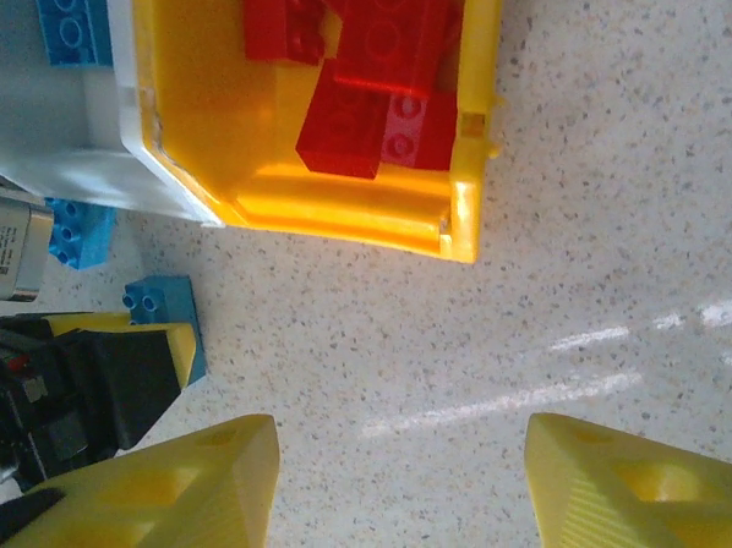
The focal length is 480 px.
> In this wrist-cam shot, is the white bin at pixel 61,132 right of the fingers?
no
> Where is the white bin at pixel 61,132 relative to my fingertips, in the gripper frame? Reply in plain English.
Using the gripper's own axes, the move from the fingertips to the white bin at pixel 61,132 is 17.7 cm to the left, 2.2 cm up and 18.5 cm forward.
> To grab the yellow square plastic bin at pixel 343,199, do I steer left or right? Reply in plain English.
It's left for the yellow square plastic bin at pixel 343,199.
